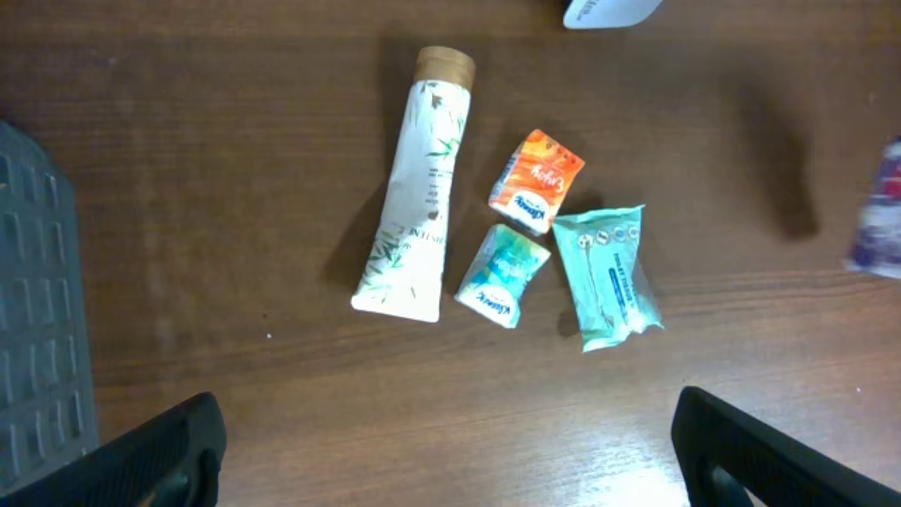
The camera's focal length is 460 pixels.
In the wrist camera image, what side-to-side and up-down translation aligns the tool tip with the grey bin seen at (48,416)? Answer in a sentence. To line the gripper up with the grey bin, it should move 23.4 cm left and 12.8 cm down.
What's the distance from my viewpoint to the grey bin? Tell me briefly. The depth of the grey bin is 26.3 cm.
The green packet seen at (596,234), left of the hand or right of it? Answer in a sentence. Horizontally, the green packet seen at (596,234) is offset from the gripper to the right.
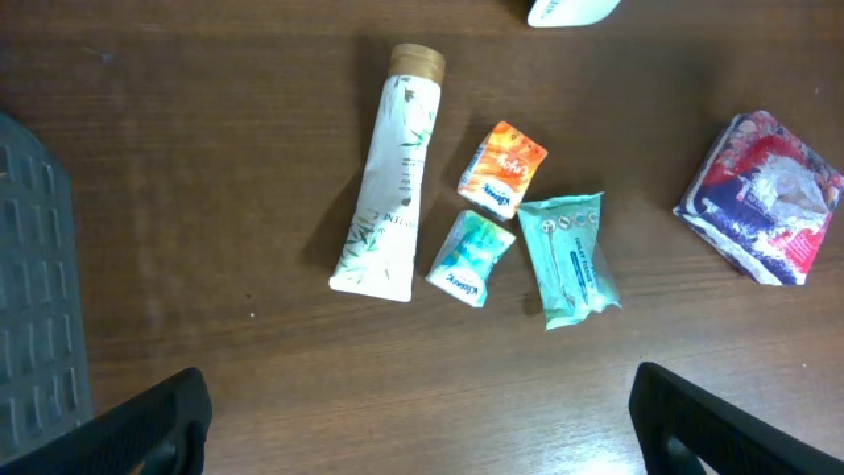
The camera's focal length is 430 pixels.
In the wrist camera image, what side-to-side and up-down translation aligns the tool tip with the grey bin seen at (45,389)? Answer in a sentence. To line the gripper up with the grey bin, it should move 23.3 cm left and 12.7 cm down.
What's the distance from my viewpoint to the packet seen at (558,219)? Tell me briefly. The depth of the packet seen at (558,219) is 38.6 cm.
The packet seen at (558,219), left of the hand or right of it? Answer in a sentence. Horizontally, the packet seen at (558,219) is offset from the gripper to the right.
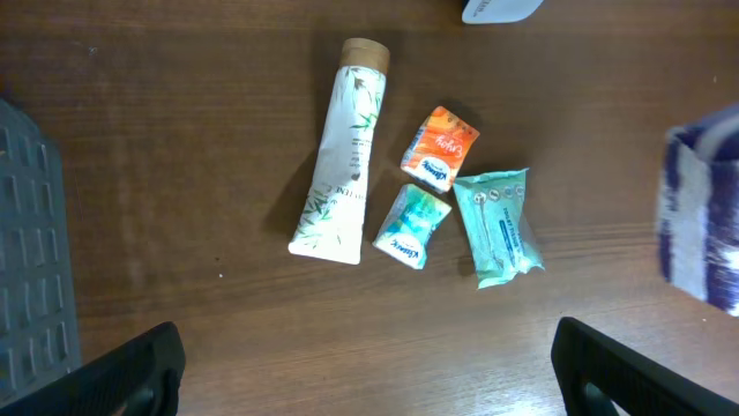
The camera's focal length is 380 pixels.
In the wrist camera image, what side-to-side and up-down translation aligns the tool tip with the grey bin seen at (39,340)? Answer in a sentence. To line the gripper up with the grey bin, it should move 23.4 cm left and 12.7 cm down.
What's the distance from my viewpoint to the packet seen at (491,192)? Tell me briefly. The depth of the packet seen at (491,192) is 38.8 cm.
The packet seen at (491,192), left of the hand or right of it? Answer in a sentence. Horizontally, the packet seen at (491,192) is offset from the gripper to the right.
